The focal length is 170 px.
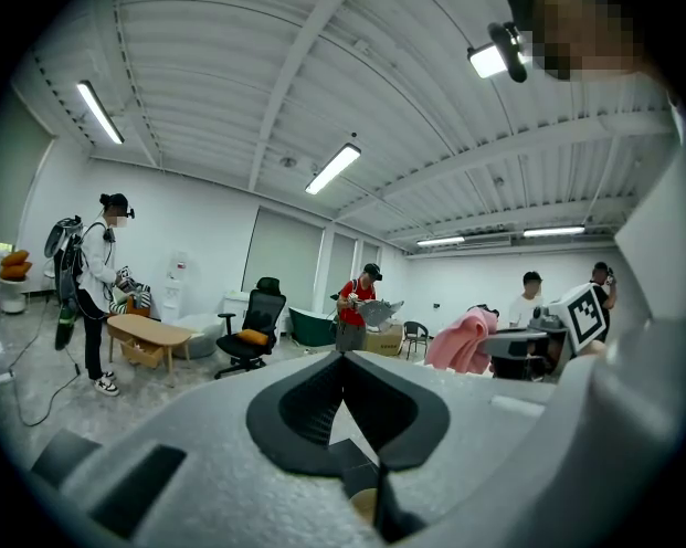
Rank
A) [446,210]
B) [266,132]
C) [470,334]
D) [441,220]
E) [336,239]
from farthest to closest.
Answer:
1. [336,239]
2. [441,220]
3. [446,210]
4. [266,132]
5. [470,334]

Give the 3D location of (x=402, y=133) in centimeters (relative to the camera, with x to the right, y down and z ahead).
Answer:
(65.7, -153.1, 142.2)

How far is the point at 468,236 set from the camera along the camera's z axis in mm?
3307

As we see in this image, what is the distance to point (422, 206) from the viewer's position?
2.847 metres

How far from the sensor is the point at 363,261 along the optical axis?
451.8 cm

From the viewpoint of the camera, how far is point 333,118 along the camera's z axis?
1.356 m

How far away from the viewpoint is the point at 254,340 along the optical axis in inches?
61.23

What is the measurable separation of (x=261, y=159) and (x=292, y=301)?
264.2 centimetres

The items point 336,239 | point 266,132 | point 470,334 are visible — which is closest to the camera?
point 470,334

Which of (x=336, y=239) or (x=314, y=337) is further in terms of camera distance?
(x=336, y=239)

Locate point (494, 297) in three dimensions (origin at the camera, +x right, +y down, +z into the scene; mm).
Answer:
(3710, 615, 3270)

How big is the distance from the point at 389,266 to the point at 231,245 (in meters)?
4.118

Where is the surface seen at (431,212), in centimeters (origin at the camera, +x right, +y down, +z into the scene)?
(179.8, -123.6, 303.6)

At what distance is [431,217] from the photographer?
3.212 meters

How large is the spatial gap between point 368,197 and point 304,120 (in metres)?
1.704

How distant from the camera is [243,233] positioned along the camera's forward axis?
2.781m

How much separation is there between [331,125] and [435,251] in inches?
174.87

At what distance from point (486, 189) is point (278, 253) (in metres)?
3.891

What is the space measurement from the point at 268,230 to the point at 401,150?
2.741 metres

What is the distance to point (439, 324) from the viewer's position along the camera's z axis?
431.4 cm

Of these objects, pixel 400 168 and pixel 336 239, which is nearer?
pixel 400 168

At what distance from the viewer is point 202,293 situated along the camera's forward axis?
232.2 cm

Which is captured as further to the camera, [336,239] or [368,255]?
[368,255]
